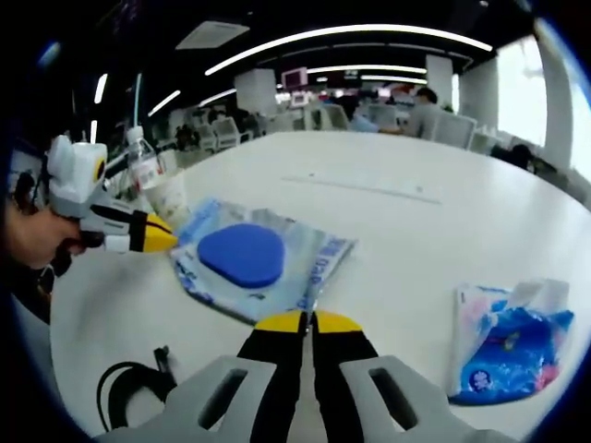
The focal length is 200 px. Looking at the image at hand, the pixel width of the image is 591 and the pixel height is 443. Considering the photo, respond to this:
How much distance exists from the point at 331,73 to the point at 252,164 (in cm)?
312.3

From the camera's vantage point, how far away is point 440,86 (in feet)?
10.233

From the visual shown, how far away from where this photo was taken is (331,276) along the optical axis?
161 mm

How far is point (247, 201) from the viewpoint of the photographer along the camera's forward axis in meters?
0.302

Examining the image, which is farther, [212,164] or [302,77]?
[302,77]

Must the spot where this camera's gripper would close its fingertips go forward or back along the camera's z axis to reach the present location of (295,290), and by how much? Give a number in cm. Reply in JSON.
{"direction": "forward", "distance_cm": 2.1}

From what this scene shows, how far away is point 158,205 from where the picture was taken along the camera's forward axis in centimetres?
21.4

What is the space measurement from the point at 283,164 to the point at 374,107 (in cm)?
271.1

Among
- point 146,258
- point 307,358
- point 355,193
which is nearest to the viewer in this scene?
point 307,358

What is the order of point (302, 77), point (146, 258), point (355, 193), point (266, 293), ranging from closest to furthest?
point (266, 293) → point (146, 258) → point (355, 193) → point (302, 77)

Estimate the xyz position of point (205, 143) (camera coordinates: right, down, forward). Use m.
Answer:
(-1.890, -1.557, 3.183)

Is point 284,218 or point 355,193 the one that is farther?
point 355,193

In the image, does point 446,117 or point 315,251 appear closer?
point 315,251

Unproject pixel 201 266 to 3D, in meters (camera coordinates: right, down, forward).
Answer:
(-0.107, 0.044, 0.182)

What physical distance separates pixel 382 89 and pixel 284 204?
18.975ft

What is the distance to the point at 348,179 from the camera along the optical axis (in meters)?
0.335

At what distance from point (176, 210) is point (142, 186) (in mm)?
101

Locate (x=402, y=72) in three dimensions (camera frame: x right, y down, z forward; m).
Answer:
(2.691, -4.182, 3.636)

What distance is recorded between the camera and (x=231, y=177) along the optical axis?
0.417 metres

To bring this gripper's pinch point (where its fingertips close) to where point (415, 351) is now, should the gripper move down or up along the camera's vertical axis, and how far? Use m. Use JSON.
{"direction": "down", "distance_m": 0.031}

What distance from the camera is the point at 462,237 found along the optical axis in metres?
0.178

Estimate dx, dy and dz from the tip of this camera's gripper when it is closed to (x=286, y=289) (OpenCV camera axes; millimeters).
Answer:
(-25, -4, 22)

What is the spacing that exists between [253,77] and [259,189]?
19.113 feet

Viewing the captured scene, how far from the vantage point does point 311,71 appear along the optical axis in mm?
4211

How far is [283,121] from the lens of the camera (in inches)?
125.63

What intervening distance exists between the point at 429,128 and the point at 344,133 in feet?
3.298

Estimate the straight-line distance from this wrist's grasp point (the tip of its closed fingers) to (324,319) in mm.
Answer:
34
